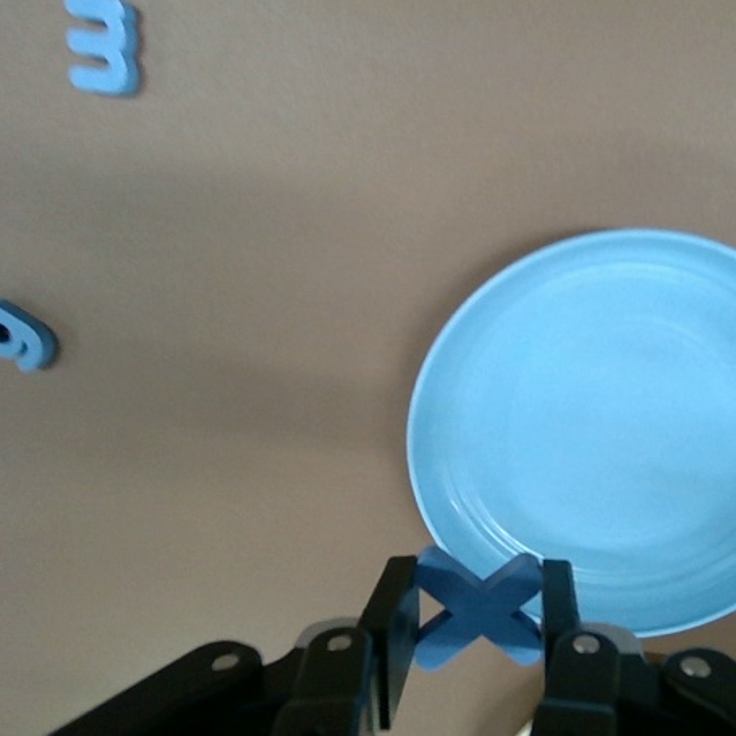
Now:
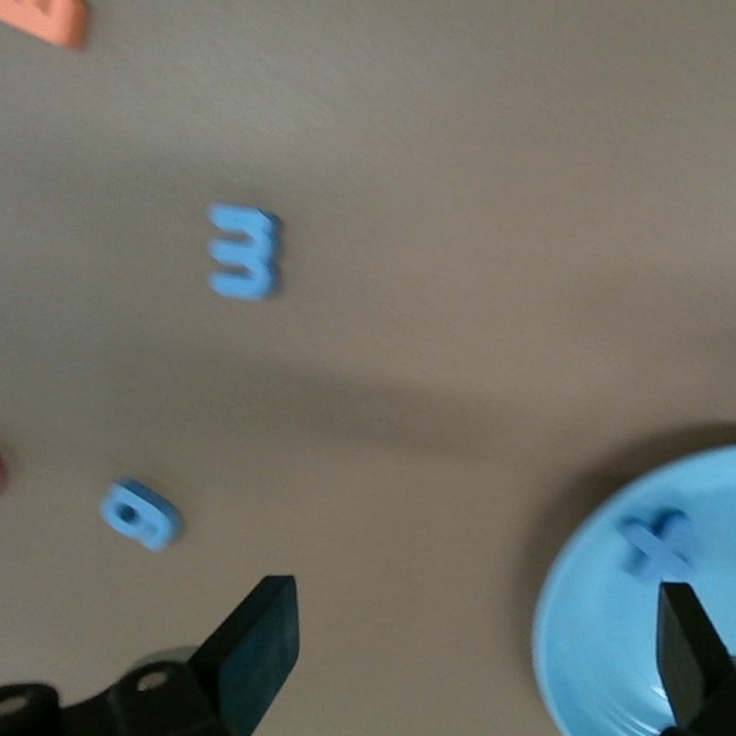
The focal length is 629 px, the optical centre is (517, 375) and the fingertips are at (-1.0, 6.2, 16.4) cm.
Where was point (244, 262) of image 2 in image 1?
[104, 54]
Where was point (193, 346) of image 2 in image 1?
[59, 150]
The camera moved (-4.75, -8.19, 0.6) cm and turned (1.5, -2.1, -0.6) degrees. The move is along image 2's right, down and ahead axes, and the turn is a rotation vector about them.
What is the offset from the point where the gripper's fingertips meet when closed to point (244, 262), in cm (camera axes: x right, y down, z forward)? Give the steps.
Match in image 1: (104, 54)
Lens distortion: small
With the camera's turn undone = (104, 54) rotated by (-1.5, 2.1, 0.6) degrees = (144, 77)
Parallax in y = 77 − 262 = -185 px
Pixels from centre = 77 − 375 = -298 px
Depth = (focal length × move down − pixels from centre × move ahead) ÷ parallax = (629 × (-8.19) − (-298) × 0.6) ÷ (-185) = (-5151.51 − (-178.8)) ÷ (-185) = -4972.71 ÷ (-185) = 26.9 cm
Right of the camera = (x − centre x) × depth ÷ focal length = (244 − 517) × 26.9 ÷ 629 = -11.7 cm
Down from the camera = (y − centre y) × depth ÷ focal length = (262 − 375) × 26.9 ÷ 629 = -4.8 cm
Offset = (right, down, depth) − fingertips = (-11.7, -4.8, 26.9) − (-1.0, 6.2, 16.4) = (-10.7, -11.0, 10.5) cm
Between the fingers? no
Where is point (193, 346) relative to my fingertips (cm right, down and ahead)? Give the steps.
Match in image 1: (59, 150)
Lens distortion: small
With the camera's turn undone = (59, 150) rotated by (-1.5, 2.1, 0.6) degrees = (99, 169)
Parallax in y = 169 − 346 = -177 px
Pixels from centre = 169 − 375 = -206 px
Depth = (focal length × move down − pixels from centre × move ahead) ÷ parallax = (629 × (-8.19) − (-206) × 0.6) ÷ (-177) = (-5151.51 − (-123.6)) ÷ (-177) = -5027.91 ÷ (-177) = 28.4 cm
Right of the camera ≈ -14.8 cm
Down from the camera ≈ -1.3 cm
Offset = (right, down, depth) − fingertips = (-14.8, -1.3, 28.4) − (-1.0, 6.2, 16.4) = (-13.8, -7.5, 12.0) cm
Between the fingers? no
